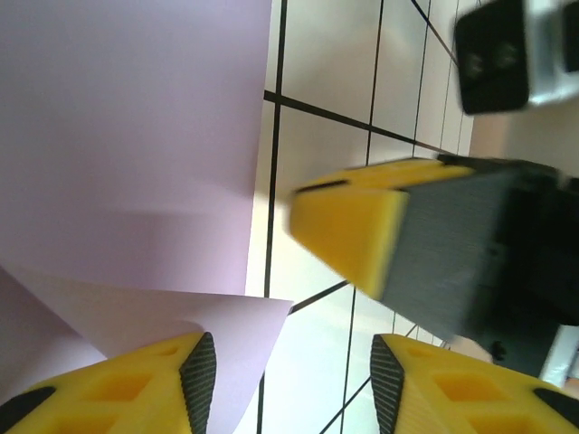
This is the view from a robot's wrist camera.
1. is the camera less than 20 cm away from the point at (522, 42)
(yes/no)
yes
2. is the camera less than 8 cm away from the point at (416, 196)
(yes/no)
no
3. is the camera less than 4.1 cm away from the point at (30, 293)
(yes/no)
no
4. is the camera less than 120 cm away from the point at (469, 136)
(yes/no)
yes
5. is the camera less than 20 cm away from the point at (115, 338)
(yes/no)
yes
